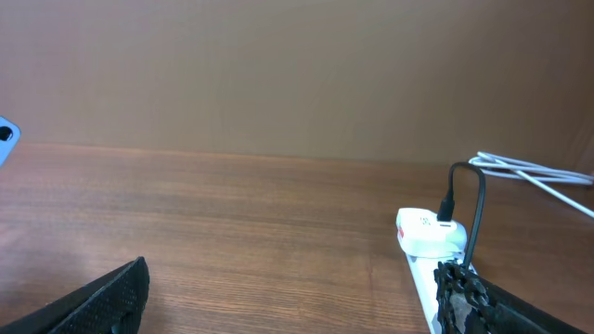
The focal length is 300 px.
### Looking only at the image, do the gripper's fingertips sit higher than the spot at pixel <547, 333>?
Yes.

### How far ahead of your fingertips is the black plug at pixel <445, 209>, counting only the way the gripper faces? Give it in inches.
8.6 in.

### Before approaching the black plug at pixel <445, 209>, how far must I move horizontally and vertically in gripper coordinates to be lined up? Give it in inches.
Right by 6.7 in / down by 4.5 in.

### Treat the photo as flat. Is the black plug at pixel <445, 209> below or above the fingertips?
Above.

